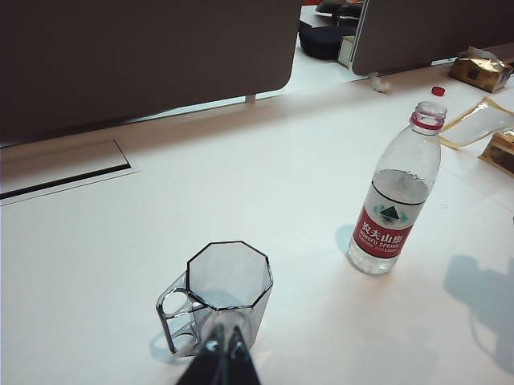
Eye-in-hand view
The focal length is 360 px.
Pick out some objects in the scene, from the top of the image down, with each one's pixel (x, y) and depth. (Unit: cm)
- gold snack package: [481, 69]; 103.2 cm
- red bottle cap: [437, 91]; 98.6 cm
- plastic water bottle: [404, 176]; 36.9 cm
- clear glass mug: [230, 284]; 39.4 cm

